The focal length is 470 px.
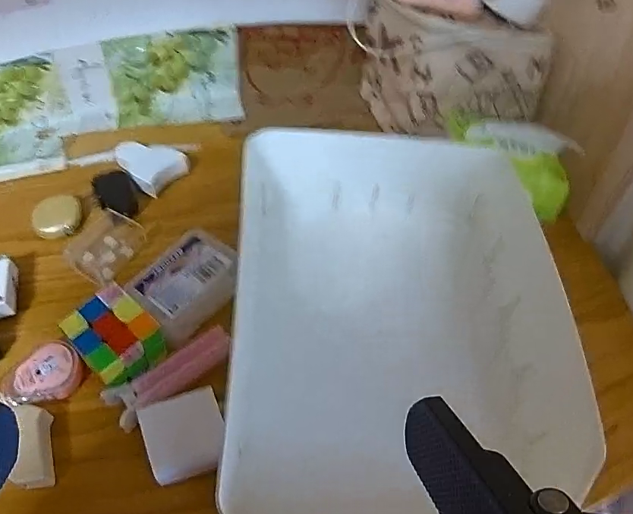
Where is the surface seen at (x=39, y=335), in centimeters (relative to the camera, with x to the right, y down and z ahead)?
(-22.9, 6.7, 34.0)

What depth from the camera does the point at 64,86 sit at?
0.481 meters

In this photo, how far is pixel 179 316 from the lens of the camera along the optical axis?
1.098 feet

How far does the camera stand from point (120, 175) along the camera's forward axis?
0.435 meters

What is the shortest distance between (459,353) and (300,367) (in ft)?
0.444

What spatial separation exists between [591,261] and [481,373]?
0.217 metres

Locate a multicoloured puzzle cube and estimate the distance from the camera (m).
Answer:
(114, 332), 0.296 m

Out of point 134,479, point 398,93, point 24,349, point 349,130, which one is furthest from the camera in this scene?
point 349,130

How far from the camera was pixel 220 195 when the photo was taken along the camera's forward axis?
458 millimetres

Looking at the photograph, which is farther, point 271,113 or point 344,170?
point 271,113

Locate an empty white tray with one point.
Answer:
[397, 309]

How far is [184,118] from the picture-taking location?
0.532 m

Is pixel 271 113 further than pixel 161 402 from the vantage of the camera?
Yes

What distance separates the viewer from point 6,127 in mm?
491

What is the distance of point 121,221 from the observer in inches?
16.61

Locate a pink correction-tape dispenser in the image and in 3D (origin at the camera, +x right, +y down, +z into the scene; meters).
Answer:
(44,373), at (-0.202, 0.090, 0.304)

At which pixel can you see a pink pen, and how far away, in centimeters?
(181,373), 31.7 centimeters

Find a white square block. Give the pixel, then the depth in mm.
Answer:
(181, 434), 284 mm

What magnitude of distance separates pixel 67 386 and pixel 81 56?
0.378 meters

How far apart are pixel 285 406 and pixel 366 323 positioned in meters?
0.099

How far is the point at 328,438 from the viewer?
32.0 centimetres

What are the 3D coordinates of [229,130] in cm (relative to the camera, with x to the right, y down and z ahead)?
(-9.7, -14.7, 52.4)

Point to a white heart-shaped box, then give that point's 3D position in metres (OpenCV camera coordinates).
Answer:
(152,166), at (-0.163, -0.092, 0.446)
